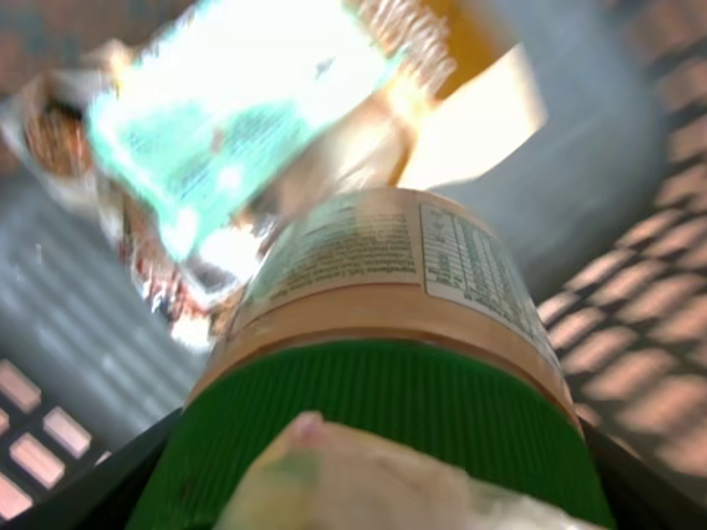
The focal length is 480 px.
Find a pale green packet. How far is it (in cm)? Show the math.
Pixel: (258, 71)
Opposite edges: (168, 30), (287, 162)
Span in the image = sqrt((287 - 168)**2 + (162 - 30)**2) = 178 px
Physical span ~ 7.5 cm
Distance from the camera = focal length * physical span / span in the image = 480 * 7.5 / 178 = 20.2 cm
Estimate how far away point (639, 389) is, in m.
0.182
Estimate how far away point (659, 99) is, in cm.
25.2
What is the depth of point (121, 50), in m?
0.210
